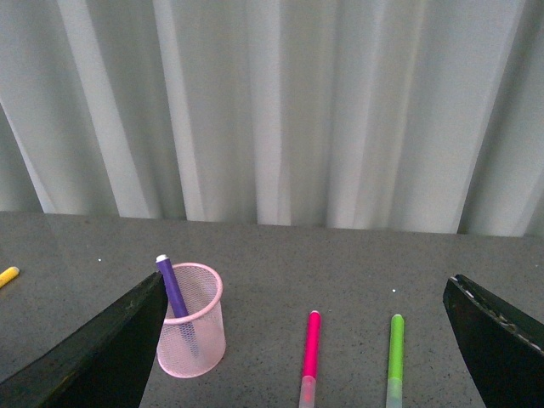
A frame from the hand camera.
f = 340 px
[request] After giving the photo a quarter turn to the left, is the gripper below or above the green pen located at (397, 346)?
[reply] Below.
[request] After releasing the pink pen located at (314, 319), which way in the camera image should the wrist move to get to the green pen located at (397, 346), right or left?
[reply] Right.
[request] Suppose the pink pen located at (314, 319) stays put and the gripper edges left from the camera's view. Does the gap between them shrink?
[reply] No.
